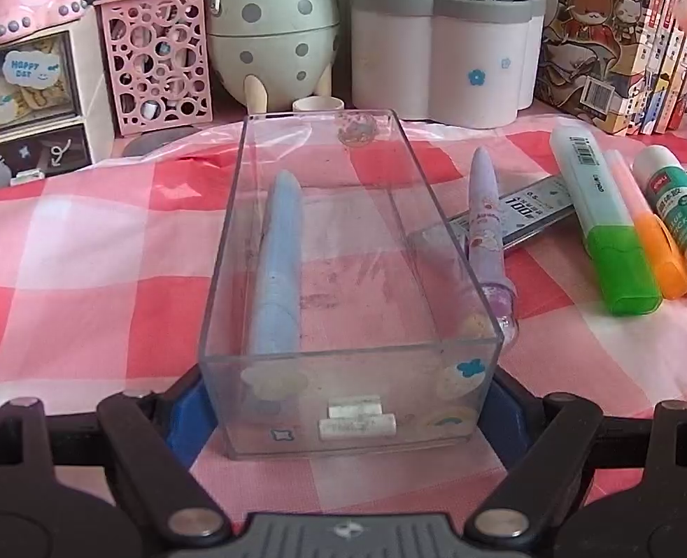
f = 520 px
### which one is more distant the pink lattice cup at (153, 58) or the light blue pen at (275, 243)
pink lattice cup

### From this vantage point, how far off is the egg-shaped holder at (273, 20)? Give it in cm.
29.4

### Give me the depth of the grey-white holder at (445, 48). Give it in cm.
30.0

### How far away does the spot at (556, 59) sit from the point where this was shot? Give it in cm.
37.7

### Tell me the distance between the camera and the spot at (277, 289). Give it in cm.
17.7

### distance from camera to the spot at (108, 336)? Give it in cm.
17.6

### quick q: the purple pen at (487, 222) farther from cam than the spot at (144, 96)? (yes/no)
No

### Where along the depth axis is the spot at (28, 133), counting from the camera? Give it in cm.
22.5

